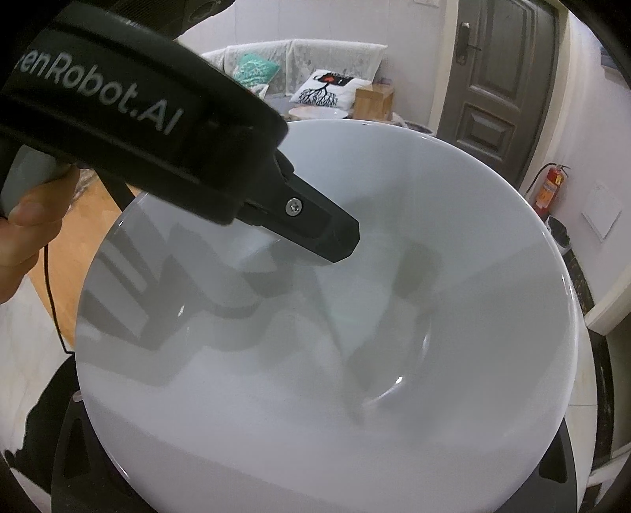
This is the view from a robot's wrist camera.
Prompt: In this picture, how far from the camera is the spot at pixel [476, 91]? No need to be exact. Don't use digits.
Response: One hundred nineteen centimetres

Prompt: How far away does the spot at pixel [287, 100] sit from the point where this was shot? No need to be exact. Don't use digits.
Response: One hundred thirty-four centimetres

Prompt: Find the distance between the spot at pixel [372, 71] and the camera. No need to be exact. Don't use digits.
Response: One hundred sixteen centimetres

Prompt: How distant is the spot at pixel [476, 91] from the spot at pixel [287, 100]? No need to be exact. Don't use digits.
Response: One hundred forty-seven centimetres

